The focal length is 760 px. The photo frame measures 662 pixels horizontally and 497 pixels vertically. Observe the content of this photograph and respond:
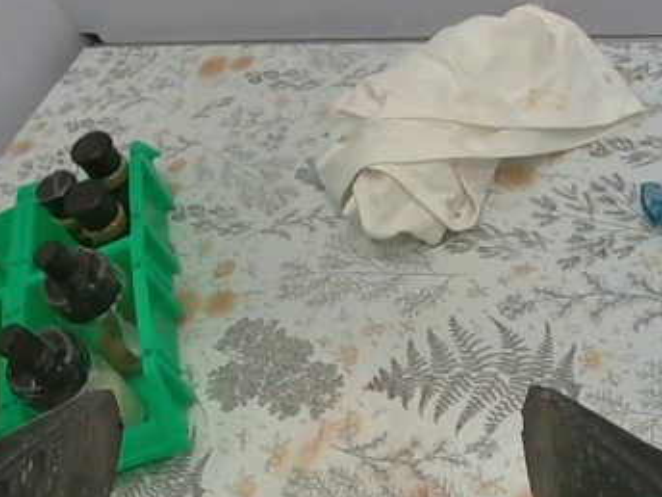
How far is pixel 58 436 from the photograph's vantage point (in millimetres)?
113

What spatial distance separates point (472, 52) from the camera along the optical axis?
0.672 m

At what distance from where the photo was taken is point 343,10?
86.9 cm

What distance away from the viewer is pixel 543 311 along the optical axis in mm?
568

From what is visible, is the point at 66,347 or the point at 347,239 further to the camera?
the point at 347,239

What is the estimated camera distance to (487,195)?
0.657 metres

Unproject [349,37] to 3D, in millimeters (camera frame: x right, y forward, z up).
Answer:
(21, 896, 242)

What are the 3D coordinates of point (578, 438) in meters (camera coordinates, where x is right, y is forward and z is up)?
(0.039, 0.116, -0.030)

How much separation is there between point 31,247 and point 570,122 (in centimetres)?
48.5

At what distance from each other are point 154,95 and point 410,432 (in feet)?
1.845

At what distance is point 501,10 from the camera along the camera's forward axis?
0.792 meters

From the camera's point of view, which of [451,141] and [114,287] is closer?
[114,287]

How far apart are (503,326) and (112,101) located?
1.942ft

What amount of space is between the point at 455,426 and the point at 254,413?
15.9 centimetres

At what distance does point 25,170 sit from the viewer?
90.4 cm

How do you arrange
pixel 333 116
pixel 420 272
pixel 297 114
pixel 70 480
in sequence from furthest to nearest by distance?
pixel 297 114
pixel 333 116
pixel 420 272
pixel 70 480

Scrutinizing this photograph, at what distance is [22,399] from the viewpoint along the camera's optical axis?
526mm

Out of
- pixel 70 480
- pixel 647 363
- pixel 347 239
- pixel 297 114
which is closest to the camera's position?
pixel 70 480

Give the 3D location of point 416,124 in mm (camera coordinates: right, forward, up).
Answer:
(72, 647, 103)

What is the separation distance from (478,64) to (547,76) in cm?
6.1

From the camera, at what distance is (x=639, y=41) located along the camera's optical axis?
2.376ft

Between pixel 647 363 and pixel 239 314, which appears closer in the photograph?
pixel 647 363

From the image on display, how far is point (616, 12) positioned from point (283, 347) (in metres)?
0.457
